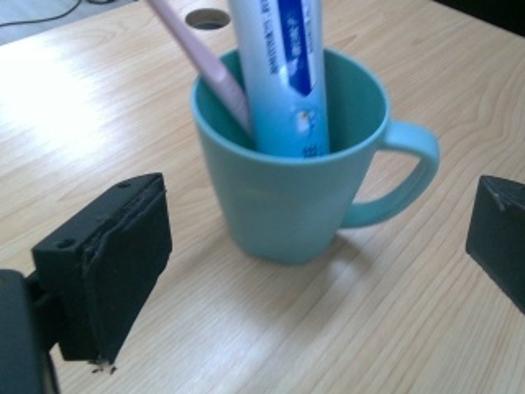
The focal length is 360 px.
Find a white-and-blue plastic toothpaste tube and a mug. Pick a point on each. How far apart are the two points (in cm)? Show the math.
White-and-blue plastic toothpaste tube: pixel (276, 23), depth ≈ 14.7 cm
Mug: pixel (286, 196), depth ≈ 15.5 cm
Difference across the image ≈ 7.1 cm
Depth difference = 15.5 - 14.7 = 0.8 cm
Straight-line distance = sqrt(difference across the image^2 + depth difference^2) = sqrt(7.1^2 + 0.8^2) = 7.1 cm
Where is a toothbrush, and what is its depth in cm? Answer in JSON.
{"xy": [219, 77], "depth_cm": 15.6}
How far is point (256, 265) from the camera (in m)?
0.217
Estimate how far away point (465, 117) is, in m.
0.319
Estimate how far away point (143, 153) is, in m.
0.265
